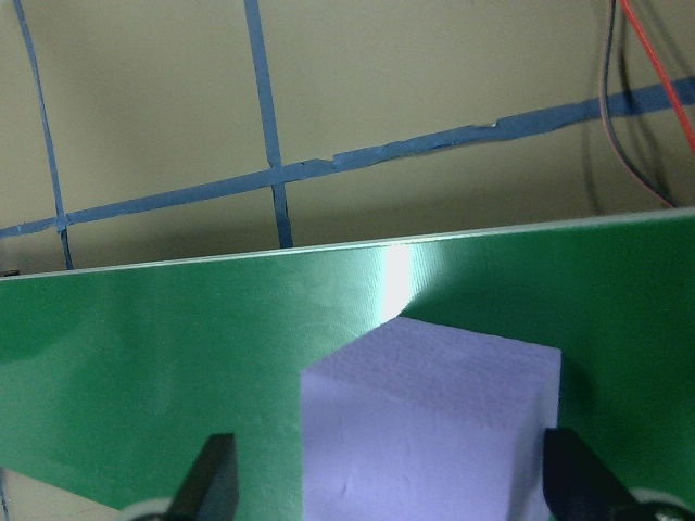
Length of the straight line joining the spot at pixel column 613, row 208 and the spot at pixel column 279, row 274, in cm? Just the number.
14.0
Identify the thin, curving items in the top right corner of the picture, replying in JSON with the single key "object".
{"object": "wires"}
What's the distance from my viewpoint to the spot at pixel column 580, row 195, in cm? Just the number.
21.0
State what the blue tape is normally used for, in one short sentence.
Tape like this is normally used for marking out or masking areas on a surface.
So how far is the spot at pixel column 341, row 398 from the spot at pixel column 88, row 290, in cm? Just the number.
21.7
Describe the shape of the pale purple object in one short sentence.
It is shaped roughly like a cube.
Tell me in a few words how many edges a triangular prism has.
Nine edges
So how far is the purple block located at column 434, row 424 from the spot at pixel column 358, row 238, in cm? Just the number.
15.6
